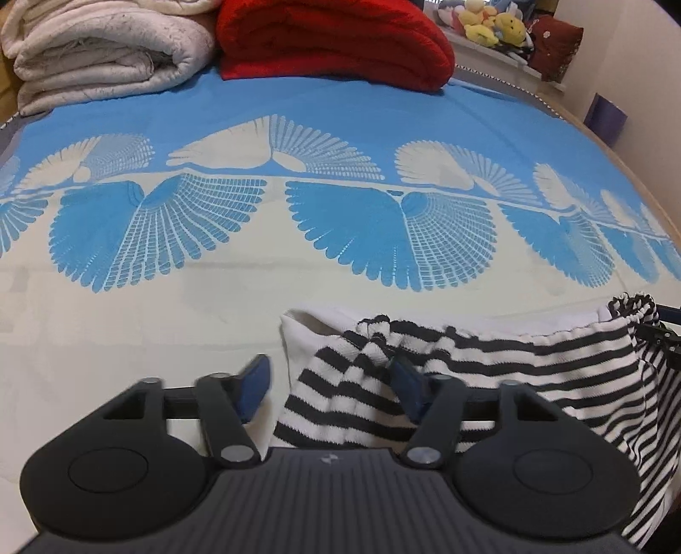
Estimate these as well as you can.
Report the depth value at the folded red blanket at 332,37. Close to 529 mm.
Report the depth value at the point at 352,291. Close to 271 mm.
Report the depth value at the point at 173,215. Close to 289 mm.
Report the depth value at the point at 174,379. Close to 199 mm.
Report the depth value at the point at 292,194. Close to 337 mm.
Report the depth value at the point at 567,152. Close to 678 mm.
